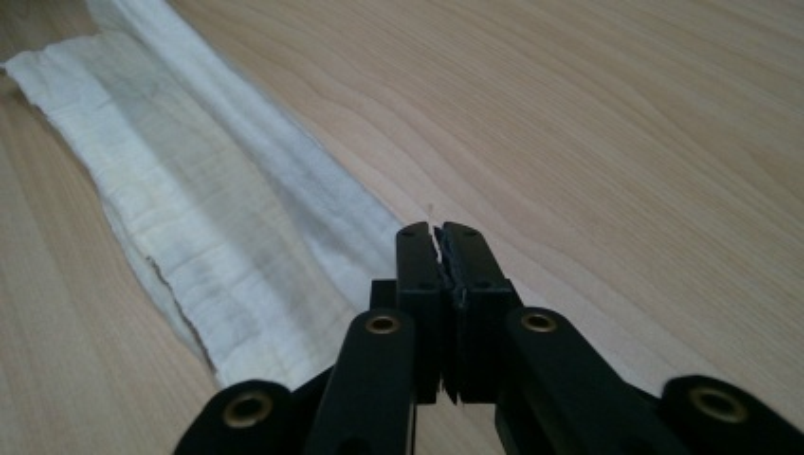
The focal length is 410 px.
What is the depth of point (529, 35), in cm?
24.7
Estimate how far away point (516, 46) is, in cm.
24.2
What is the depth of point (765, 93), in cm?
21.4
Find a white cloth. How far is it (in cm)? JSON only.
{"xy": [255, 232], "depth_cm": 17.7}
